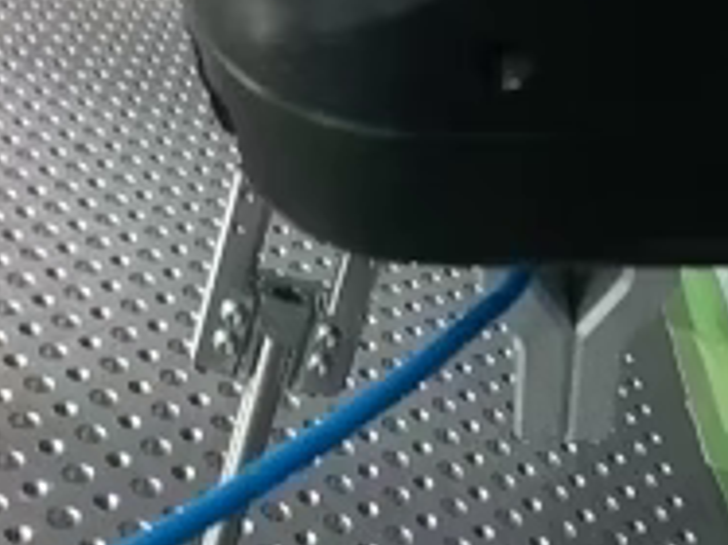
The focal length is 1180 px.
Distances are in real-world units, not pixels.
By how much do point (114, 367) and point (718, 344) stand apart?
291 millimetres

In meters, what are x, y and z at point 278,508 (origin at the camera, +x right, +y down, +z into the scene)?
(-0.027, 0.075, 0.374)

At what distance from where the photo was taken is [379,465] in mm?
404

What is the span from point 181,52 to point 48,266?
0.261m

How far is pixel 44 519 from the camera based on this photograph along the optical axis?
0.342m

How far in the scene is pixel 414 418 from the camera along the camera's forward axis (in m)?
0.439

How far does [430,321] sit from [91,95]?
218 millimetres

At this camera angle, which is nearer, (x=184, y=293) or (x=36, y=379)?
(x=36, y=379)

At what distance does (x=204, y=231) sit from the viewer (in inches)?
20.26

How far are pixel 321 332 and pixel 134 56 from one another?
45.6 centimetres

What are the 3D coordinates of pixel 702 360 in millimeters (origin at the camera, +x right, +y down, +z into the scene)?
(158, 40, 538)

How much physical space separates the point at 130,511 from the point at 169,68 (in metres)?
0.361

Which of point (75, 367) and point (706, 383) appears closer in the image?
point (75, 367)

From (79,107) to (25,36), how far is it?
0.079 meters

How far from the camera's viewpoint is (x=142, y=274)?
1.550 ft

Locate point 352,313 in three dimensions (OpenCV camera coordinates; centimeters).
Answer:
(-0.2, 0.8, 24.0)

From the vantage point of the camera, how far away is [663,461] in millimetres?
454

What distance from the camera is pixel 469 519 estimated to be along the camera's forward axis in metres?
0.391

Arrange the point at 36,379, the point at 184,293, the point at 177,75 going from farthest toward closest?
the point at 177,75
the point at 184,293
the point at 36,379

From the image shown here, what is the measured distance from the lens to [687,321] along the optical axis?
1.869ft

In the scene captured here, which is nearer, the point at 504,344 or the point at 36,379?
the point at 36,379

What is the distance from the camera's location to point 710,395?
0.511 m

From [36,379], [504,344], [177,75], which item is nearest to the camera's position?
[36,379]
